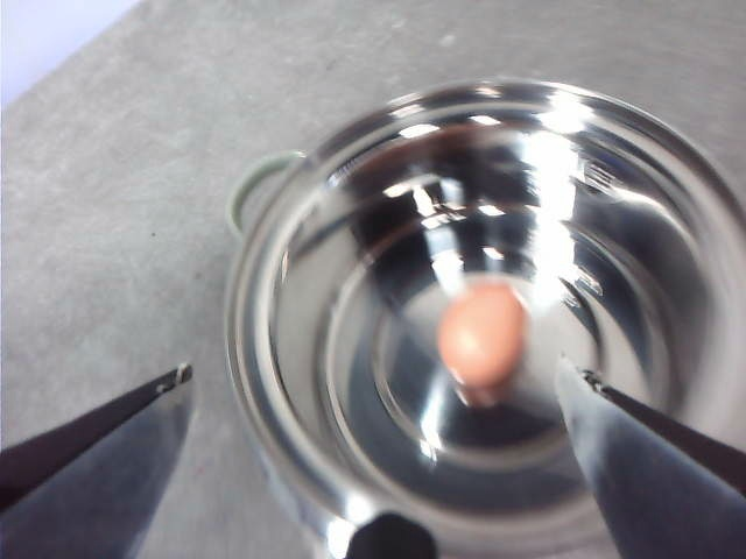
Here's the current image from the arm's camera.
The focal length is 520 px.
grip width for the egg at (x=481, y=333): 4.5 cm.
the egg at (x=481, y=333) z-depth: 27.1 cm.
